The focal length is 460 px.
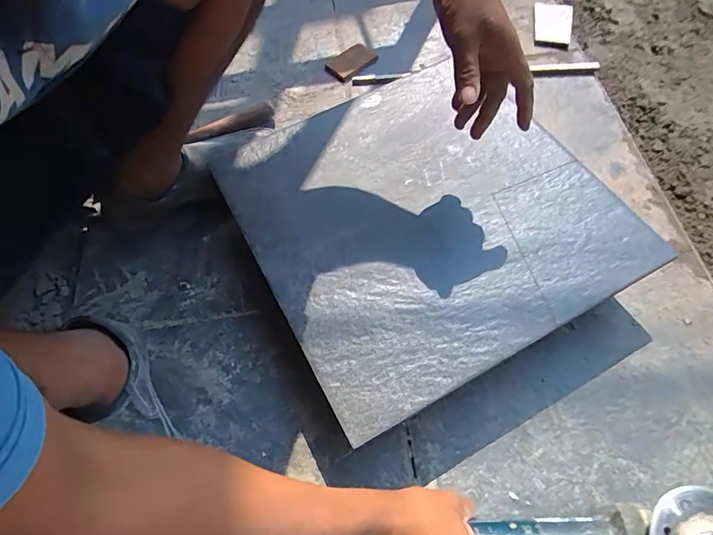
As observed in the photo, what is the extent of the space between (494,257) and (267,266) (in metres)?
0.25

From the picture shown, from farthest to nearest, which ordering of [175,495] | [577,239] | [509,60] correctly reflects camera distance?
1. [577,239]
2. [509,60]
3. [175,495]

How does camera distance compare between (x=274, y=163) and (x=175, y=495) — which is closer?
(x=175, y=495)

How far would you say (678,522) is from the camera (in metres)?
0.38

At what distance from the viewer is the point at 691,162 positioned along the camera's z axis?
72.0 centimetres

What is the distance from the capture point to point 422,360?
45.7 cm

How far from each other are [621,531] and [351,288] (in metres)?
0.32

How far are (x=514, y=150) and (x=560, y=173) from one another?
2.47 inches

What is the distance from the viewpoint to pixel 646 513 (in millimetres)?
391

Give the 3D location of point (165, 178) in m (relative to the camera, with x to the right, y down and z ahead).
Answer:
(-0.241, -0.112, 0.587)

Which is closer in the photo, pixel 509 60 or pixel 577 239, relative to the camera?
pixel 509 60

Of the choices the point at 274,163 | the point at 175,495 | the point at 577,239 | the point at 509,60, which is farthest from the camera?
the point at 274,163

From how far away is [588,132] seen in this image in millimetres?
735

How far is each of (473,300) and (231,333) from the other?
0.29m

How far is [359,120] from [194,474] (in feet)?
1.57

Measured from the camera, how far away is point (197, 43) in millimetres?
420

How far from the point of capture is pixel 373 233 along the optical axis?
1.743ft

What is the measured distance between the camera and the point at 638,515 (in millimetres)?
394

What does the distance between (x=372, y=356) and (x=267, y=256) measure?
0.531 feet

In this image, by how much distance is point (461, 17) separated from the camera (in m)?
0.41

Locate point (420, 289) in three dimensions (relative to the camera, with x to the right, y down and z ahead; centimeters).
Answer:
(6.8, 2.3, 49.4)

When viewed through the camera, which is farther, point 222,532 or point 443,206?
point 443,206

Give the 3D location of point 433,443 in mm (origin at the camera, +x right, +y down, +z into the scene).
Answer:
(82, 187, 496)
